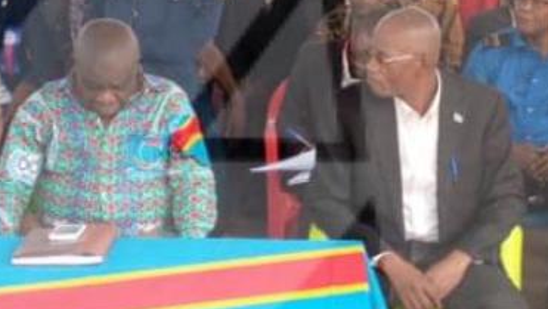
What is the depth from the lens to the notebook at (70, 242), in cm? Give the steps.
Opposite edges: (20, 244), (113, 244)
Physical span across the line of sight ~ 17.7 cm
Span in the image = 113 - 20 = 93 px
Focal length ~ 1370 px
Depth = focal length * physical span / span in the image = 1370 * 17.7 / 93 = 260.7 cm
